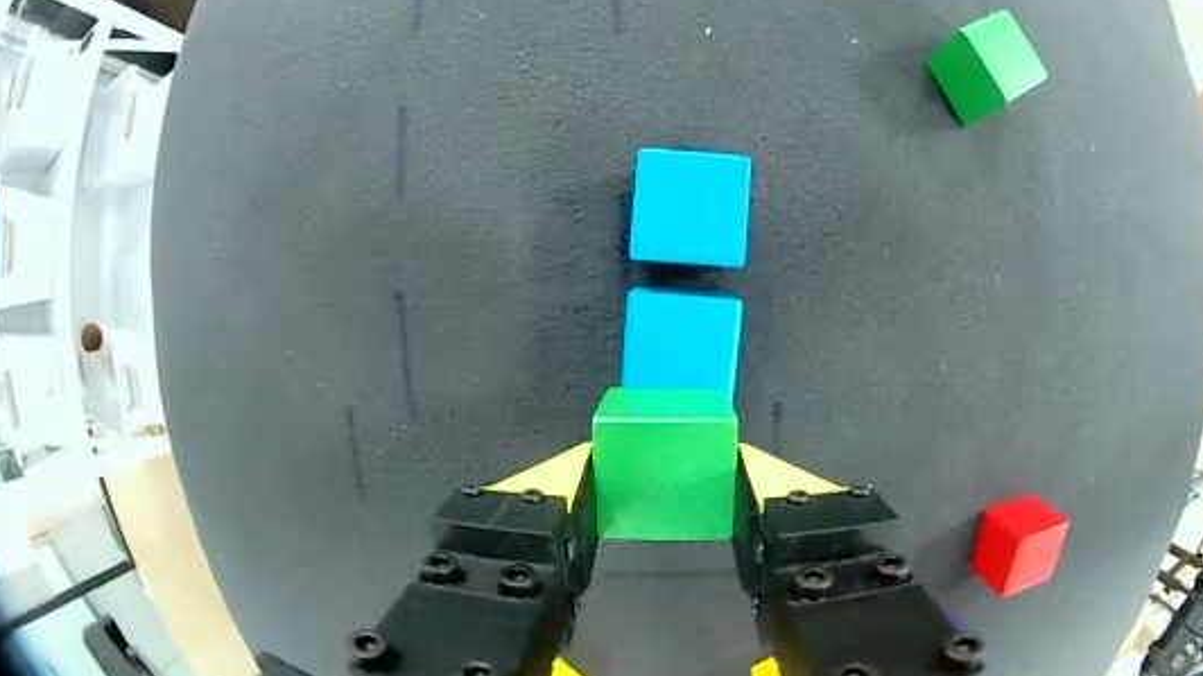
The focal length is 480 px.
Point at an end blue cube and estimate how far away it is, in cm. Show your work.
Location: (690, 193)
Opposite edges: (633, 203), (748, 212)
Span in pixels = √((748 - 633)² + (212 - 203)²) = 115 px
True span ≈ 3.0 cm
Depth = focal length · true span / span in pixels = 480 · 3.0 / 115 = 12.5 cm
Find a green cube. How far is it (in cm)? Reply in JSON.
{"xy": [987, 66], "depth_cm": 12.0}
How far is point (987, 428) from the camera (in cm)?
14.8
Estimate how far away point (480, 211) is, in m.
0.15
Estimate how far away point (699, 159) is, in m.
0.12
